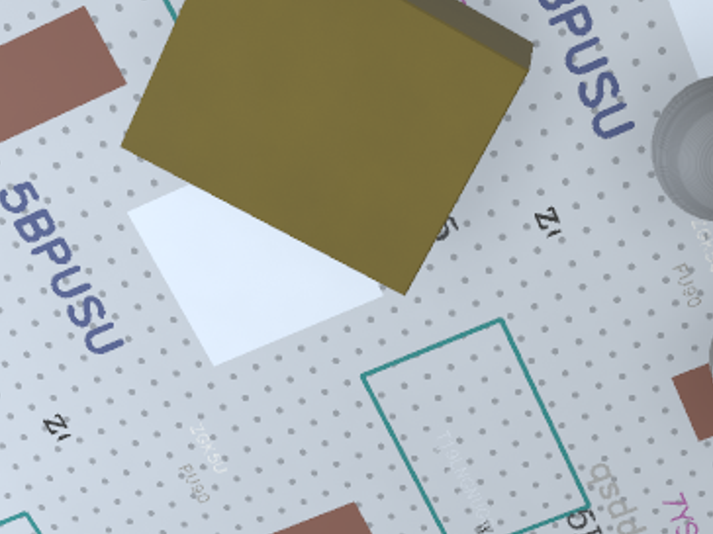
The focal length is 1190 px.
Identify the one closer to the camera: the surface at 467,384 or the box seen at 326,90. Return JSON. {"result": "box seen at 326,90"}
Compute the depth of the surface at 682,317 in camera coordinates. Report lengths in inches. Return JSON. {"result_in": 19.5}
How far back from the lens is the surface at 422,53, in inches? Return JSON. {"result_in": 15.8}
